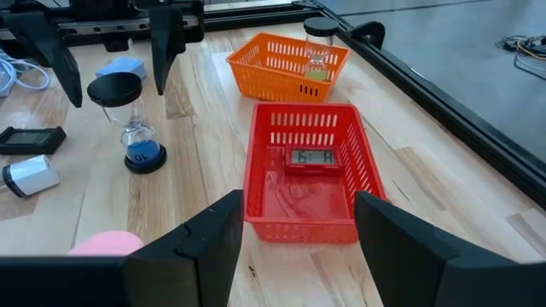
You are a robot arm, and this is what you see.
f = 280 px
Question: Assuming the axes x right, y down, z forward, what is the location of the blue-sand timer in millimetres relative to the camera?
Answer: -141, -58, 244

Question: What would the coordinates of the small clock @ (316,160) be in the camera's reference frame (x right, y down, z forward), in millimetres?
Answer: 47, 6, 306

